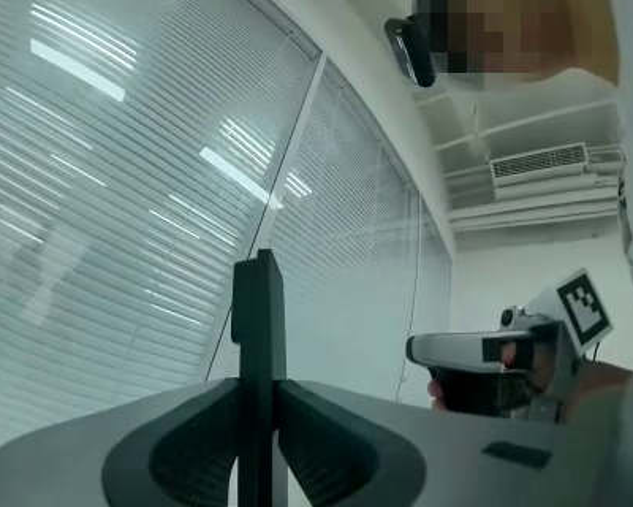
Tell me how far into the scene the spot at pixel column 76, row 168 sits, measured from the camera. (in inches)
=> 10.8 in.
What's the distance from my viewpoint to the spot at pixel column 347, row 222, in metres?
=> 0.920 m.
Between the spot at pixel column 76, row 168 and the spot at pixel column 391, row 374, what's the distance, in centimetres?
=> 135.4 cm.
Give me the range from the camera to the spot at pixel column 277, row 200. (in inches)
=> 23.4 in.
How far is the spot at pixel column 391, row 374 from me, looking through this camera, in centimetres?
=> 109.5 cm.
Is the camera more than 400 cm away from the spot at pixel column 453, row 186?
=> No.
